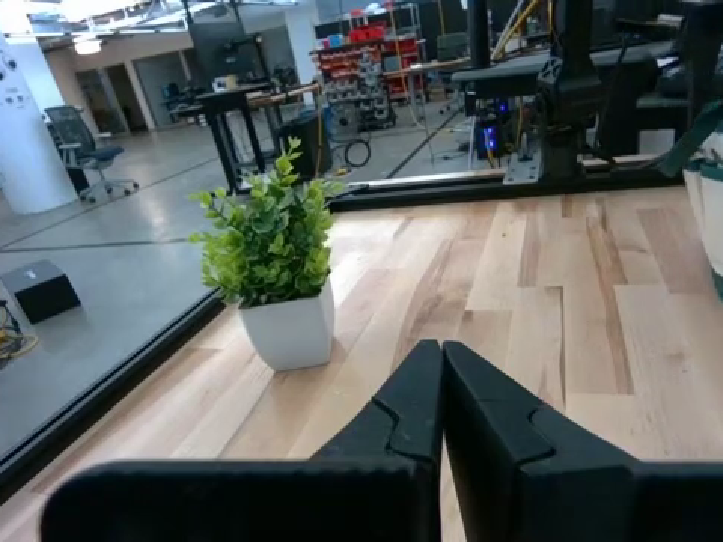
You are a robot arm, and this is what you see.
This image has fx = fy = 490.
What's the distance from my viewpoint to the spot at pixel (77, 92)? 443.3 cm
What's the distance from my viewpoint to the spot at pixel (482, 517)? 7.1 cm
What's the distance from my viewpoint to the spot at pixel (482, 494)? 7.2 cm
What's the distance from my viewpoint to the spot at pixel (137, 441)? 35.9 cm
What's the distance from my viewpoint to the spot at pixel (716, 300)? 35.8 cm
